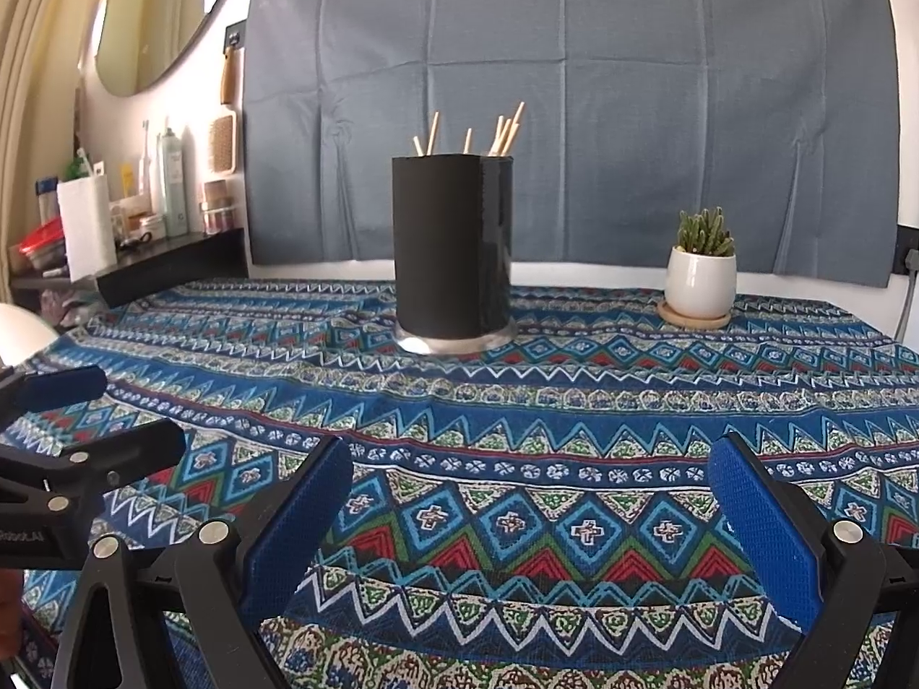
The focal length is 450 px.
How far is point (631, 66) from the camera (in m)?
0.555
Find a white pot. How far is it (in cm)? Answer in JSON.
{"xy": [700, 284], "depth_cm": 42.2}
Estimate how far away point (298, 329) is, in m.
0.411
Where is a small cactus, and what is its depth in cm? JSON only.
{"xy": [704, 235], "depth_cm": 42.8}
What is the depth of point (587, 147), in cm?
60.0
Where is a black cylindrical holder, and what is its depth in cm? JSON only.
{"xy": [451, 199], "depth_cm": 33.3}
